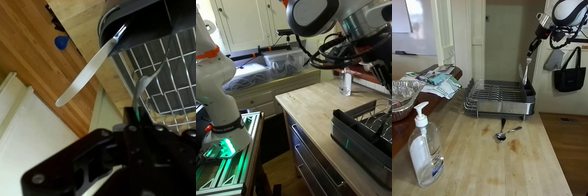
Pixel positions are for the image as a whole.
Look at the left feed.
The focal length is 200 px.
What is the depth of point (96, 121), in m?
1.109
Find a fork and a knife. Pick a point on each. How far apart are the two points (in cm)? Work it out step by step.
Fork: at (144, 81), depth ≈ 18.4 cm
Knife: at (87, 71), depth ≈ 30.1 cm
Gap in the image plane ≈ 6.3 cm
Depth gap = 30.1 - 18.4 = 11.7 cm
Distance = √(gap in the image plane² + depth gap²) = √(6.3² + 11.7²) = 13.3 cm
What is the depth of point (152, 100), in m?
0.507
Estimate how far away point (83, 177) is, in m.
0.103
